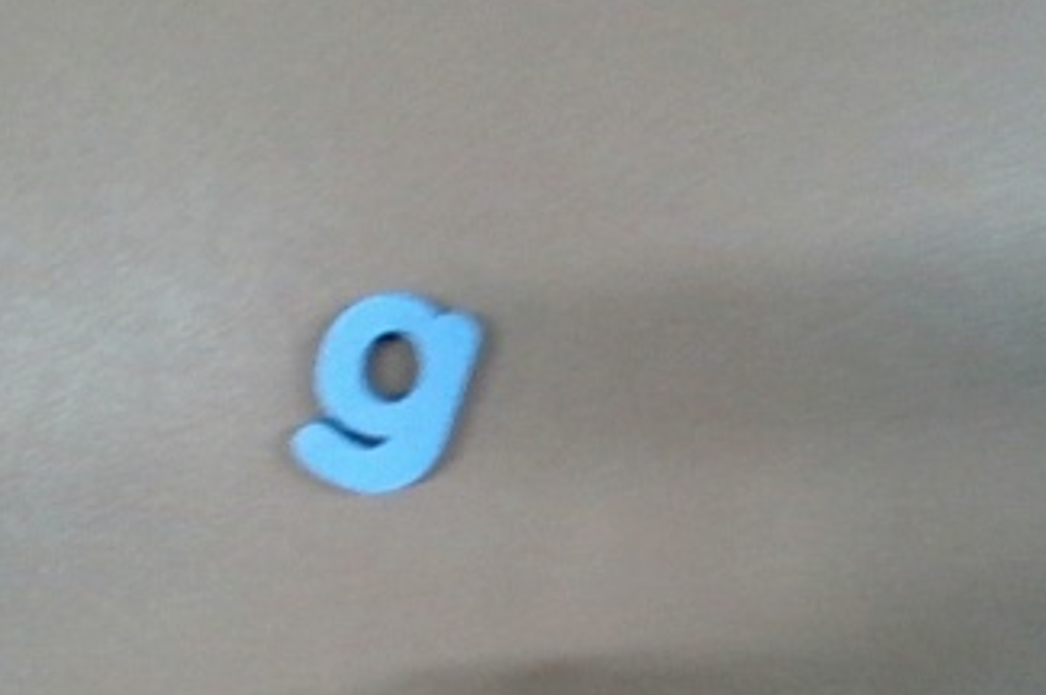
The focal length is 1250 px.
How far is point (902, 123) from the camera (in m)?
0.208
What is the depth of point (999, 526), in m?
0.211
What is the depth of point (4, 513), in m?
0.213
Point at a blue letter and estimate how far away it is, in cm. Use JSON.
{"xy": [374, 442], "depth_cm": 20.7}
